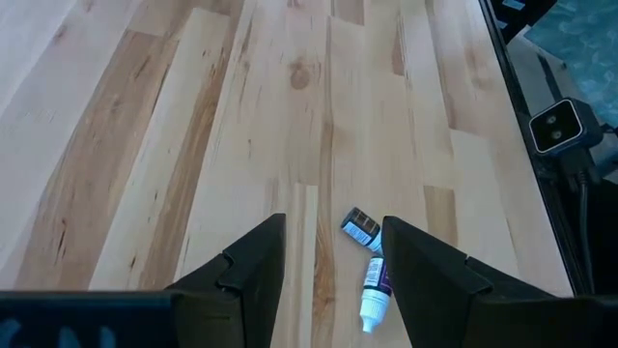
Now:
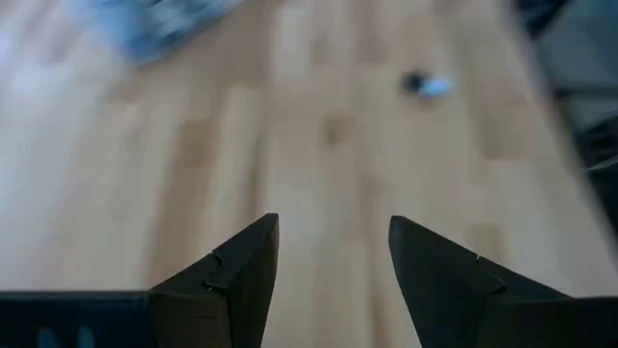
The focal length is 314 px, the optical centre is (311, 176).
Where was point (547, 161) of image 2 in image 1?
[501, 140]
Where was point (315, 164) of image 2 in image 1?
[275, 102]
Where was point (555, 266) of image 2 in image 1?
[501, 234]
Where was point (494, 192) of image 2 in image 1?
[452, 159]
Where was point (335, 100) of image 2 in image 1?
[305, 45]
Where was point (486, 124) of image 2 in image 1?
[450, 97]
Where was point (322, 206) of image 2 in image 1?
[277, 143]
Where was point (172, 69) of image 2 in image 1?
out of view
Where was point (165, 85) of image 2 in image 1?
out of view
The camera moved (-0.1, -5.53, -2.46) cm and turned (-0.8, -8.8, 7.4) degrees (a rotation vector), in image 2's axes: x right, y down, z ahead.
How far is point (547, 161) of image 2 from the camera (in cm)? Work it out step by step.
Same point in image 1: (501, 140)
Lens distortion: small
With the camera's turn undone = (501, 140) rotated by (0.8, 8.8, -7.4) degrees = (567, 101)
Shift in y = 101 - 161 = -60 px
Pixels from centre = 101 - 176 = -75 px
Depth = (focal length * move down - pixels from centre * move ahead) / shift = (314 * (-5.53) - (-75) * (-2.46)) / (-60) = (-1736.42 - 184.5) / (-60) = -1920.92 / (-60) = 32.0 cm
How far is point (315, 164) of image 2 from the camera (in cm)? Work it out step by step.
Same point in image 1: (275, 102)
Lens distortion: small
With the camera's turn undone = (275, 102) rotated by (0.8, 8.8, -7.4) degrees = (314, 100)
Shift in y = 100 - 164 = -64 px
Pixels from centre = 100 - 176 = -76 px
Depth = (focal length * move down - pixels from centre * move ahead) / shift = (314 * (-5.53) - (-76) * (-2.46)) / (-64) = (-1736.42 - 186.96) / (-64) = -1923.38 / (-64) = 30.1 cm
